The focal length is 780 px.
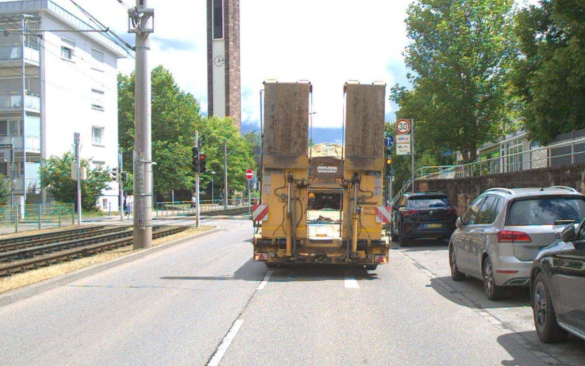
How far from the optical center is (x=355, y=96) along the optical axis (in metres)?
14.2

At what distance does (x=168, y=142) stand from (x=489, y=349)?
219 feet

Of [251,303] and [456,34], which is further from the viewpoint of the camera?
[456,34]

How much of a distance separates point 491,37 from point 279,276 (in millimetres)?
23324

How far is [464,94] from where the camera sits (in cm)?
3183

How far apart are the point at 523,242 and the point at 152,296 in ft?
18.1

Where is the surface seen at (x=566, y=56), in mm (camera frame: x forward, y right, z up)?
(23376, 8319, 3654)

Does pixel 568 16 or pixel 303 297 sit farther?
pixel 568 16

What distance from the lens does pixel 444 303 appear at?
11066 millimetres

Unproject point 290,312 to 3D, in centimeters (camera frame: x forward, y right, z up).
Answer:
(1034, -2, -163)

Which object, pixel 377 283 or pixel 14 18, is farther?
pixel 14 18

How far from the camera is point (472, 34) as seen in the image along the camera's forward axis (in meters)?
32.9

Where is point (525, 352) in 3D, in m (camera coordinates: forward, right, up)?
(7.59, 2.30, -1.60)

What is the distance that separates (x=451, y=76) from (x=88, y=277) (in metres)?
21.9

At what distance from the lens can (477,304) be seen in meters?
11.1

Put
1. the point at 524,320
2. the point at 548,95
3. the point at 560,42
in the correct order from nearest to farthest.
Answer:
the point at 524,320, the point at 548,95, the point at 560,42

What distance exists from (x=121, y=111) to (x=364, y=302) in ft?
213

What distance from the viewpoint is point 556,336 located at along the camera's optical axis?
7.95m

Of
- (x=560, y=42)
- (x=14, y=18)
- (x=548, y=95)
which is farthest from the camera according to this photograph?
(x=14, y=18)

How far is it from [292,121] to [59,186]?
42.1 meters

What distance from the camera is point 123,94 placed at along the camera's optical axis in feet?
248

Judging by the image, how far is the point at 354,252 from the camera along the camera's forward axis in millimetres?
14178

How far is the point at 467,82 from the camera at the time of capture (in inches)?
1301
